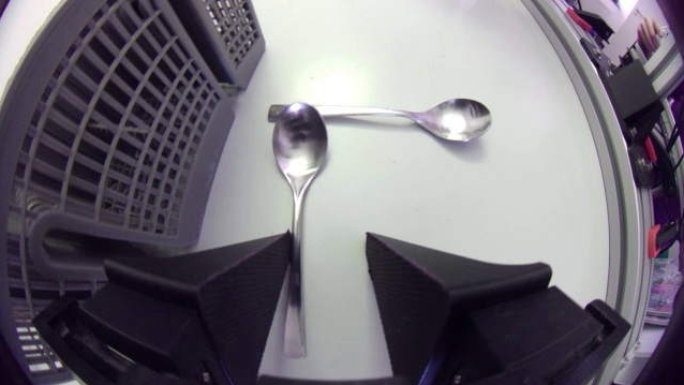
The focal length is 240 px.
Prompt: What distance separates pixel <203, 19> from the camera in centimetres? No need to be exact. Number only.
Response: 8

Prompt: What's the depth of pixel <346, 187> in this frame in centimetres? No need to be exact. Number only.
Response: 12

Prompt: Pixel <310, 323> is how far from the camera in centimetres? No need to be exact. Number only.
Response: 11

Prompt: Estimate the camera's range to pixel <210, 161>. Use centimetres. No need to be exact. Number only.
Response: 12

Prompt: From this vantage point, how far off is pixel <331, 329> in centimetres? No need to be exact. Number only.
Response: 11

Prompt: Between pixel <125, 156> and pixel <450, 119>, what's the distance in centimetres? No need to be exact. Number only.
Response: 15

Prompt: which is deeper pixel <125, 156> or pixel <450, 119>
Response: pixel <450, 119>

